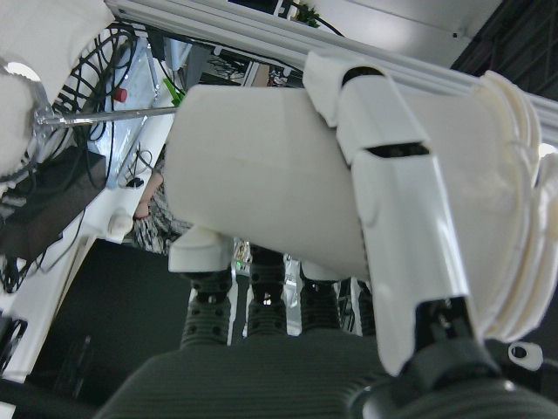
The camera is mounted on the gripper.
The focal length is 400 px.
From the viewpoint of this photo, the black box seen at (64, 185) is 61.4 cm away.
